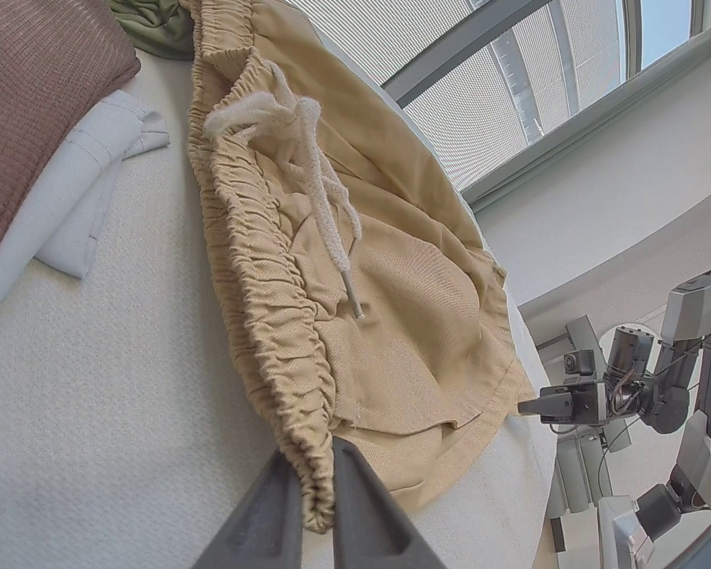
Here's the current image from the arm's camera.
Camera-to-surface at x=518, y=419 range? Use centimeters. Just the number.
37.2
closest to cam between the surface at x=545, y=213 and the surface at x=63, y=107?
surface at x=63, y=107
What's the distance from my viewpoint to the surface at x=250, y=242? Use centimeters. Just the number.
8.8
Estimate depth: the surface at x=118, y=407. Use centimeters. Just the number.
5.8
